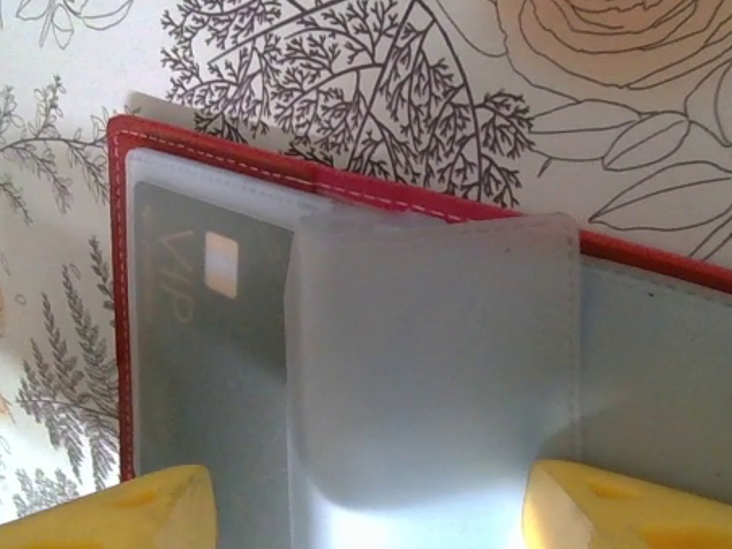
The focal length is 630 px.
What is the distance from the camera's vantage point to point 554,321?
0.082 m

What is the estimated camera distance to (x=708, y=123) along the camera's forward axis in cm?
7.3

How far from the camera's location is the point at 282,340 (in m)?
0.108

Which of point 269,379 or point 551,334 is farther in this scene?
point 269,379

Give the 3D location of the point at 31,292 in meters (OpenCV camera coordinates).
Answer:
(-0.101, 0.005, 0.190)

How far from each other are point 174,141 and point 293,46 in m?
0.038

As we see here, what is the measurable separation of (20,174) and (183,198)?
89mm

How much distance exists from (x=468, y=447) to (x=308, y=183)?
51 mm

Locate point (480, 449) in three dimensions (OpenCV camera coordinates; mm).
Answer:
(16, 24, 88)

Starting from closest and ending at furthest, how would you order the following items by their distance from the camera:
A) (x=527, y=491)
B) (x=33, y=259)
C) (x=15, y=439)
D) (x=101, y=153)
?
(x=527, y=491) < (x=101, y=153) < (x=33, y=259) < (x=15, y=439)

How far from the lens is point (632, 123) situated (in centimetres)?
7.8

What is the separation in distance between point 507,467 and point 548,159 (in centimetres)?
4.3

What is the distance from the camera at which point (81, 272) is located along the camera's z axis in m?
0.168

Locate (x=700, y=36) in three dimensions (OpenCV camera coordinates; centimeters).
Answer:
(3.8, -2.7, 7.1)

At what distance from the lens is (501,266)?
0.259 feet

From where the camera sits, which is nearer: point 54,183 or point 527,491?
point 527,491

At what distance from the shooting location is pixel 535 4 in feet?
0.266

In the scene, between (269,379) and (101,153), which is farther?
(101,153)

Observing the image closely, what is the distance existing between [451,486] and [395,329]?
25mm

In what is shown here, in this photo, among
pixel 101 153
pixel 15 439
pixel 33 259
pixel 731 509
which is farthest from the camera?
pixel 15 439

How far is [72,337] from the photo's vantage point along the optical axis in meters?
0.180

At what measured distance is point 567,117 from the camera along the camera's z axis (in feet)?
0.271

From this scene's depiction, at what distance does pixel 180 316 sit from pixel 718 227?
95mm
